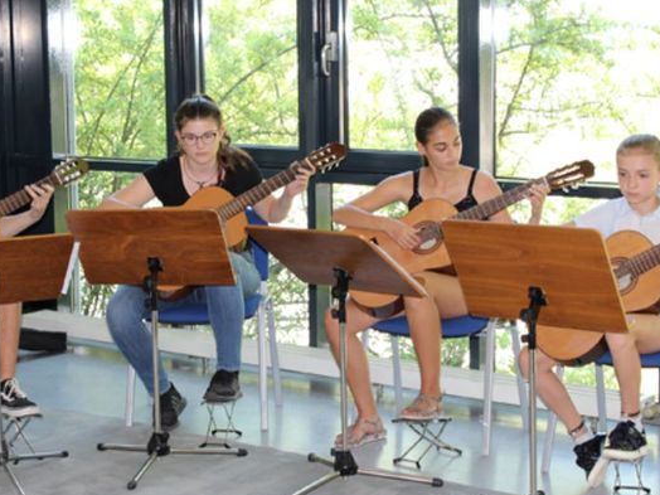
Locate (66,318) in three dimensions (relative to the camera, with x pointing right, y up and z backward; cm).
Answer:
(-121, -32, -622)

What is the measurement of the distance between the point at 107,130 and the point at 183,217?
7.93ft

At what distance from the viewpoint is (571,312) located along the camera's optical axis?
3501 mm

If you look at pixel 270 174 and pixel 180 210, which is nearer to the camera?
pixel 180 210

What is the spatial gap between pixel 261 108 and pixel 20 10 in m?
1.46

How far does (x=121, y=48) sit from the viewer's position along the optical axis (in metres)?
6.11

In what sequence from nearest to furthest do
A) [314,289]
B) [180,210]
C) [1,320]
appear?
[180,210] → [1,320] → [314,289]

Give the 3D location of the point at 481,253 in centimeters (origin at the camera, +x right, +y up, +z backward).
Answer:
(39, -2, -353)

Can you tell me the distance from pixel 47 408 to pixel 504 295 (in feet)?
7.28

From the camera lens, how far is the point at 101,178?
628cm

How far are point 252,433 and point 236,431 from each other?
0.06 m

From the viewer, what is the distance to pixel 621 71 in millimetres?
4703

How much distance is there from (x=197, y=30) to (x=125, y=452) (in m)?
2.07

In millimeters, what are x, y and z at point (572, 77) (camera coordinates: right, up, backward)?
(845, 593, -4800)

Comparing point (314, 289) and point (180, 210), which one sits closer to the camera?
point (180, 210)

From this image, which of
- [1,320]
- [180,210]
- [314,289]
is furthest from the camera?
[314,289]

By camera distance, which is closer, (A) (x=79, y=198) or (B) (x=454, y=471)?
(B) (x=454, y=471)

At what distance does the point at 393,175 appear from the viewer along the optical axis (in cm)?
510

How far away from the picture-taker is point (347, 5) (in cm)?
537

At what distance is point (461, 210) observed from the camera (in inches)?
178

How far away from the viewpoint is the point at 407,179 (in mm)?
4697

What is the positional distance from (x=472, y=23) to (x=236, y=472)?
1.85m

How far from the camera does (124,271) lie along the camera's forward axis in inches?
164
